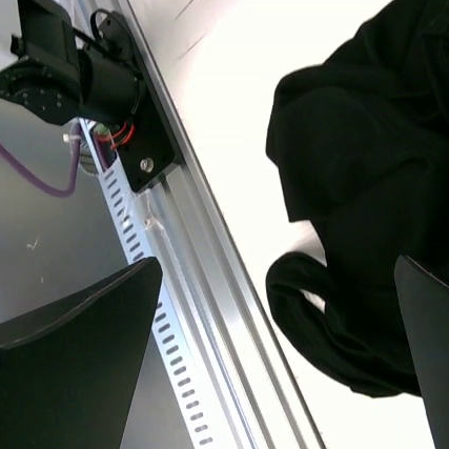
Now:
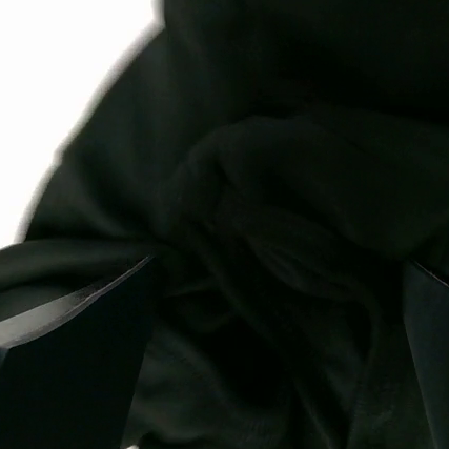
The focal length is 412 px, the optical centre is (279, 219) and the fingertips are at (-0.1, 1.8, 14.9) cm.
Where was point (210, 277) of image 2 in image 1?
[428, 85]
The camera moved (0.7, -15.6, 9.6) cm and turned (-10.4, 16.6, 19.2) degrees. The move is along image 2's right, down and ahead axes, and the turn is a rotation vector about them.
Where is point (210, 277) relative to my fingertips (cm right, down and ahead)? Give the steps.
Same point in image 1: (428, 85)
Lens distortion: small
Corrected for the turn = (428, 85) rotated by (10.4, -16.6, -19.2) degrees = (245, -19)
Parallax in y = -19 - 277 = -296 px
Pixels from centre = -19 - 219 = -238 px
Depth = (focal length × move down - pixels from centre × move ahead) / parallax = (412 × (-15.6) - (-238) × 9.6) / (-296) = (-6427.2 - (-2284.8)) / (-296) = -4142.4 / (-296) = 14.0 cm
Right of the camera = (x - centre x) × depth / focal length = (210 - 279) × 14.0 / 412 = -2.3 cm
Down from the camera = (y - centre y) × depth / focal length = (277 - 219) × 14.0 / 412 = 2.0 cm
Offset = (right, down, depth) - fingertips = (-2.3, 2.0, 14.0) - (-0.1, 1.8, 14.9) = (-2.2, 0.2, -0.9) cm
Between the fingers? maybe
